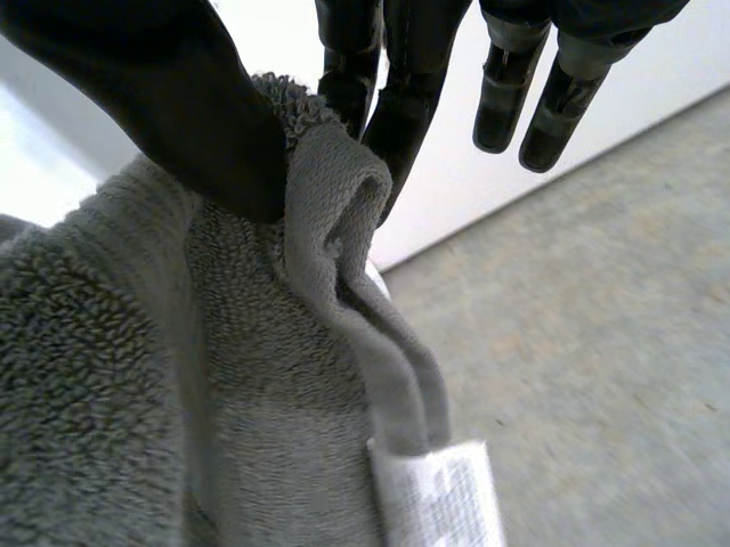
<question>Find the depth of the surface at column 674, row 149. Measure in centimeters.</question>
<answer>roughly 70.6 cm</answer>
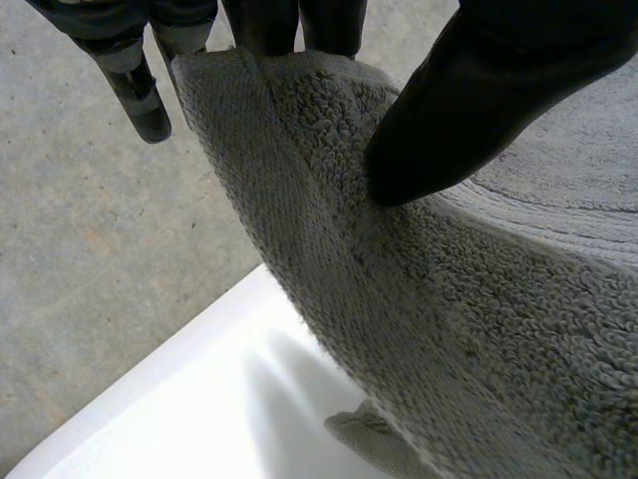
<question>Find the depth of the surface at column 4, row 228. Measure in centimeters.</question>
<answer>roughly 44.9 cm</answer>
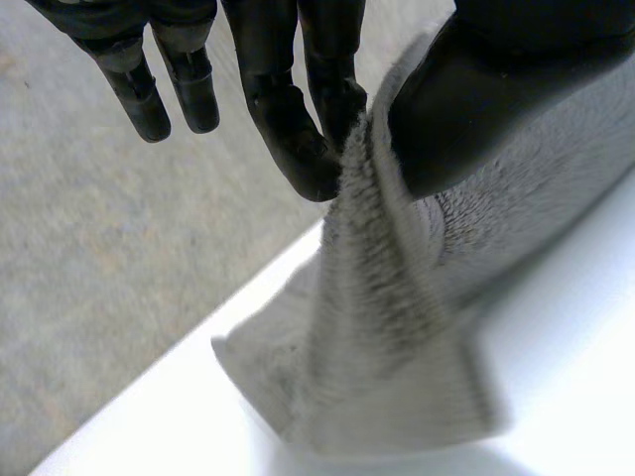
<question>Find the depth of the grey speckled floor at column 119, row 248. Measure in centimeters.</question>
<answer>roughly 52.3 cm</answer>
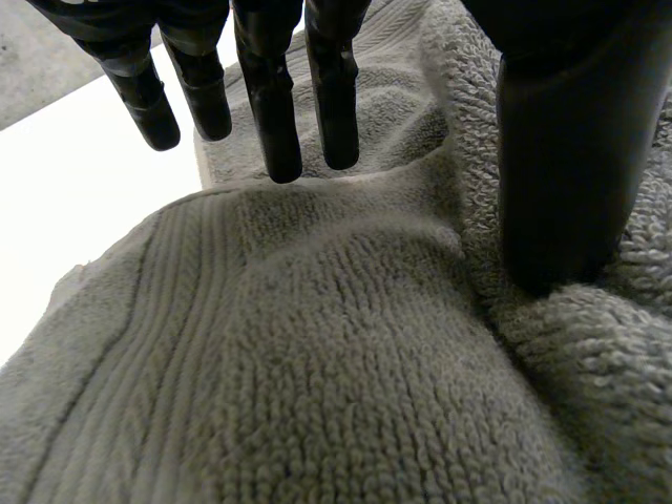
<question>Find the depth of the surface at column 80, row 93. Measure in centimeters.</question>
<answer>roughly 59.0 cm</answer>
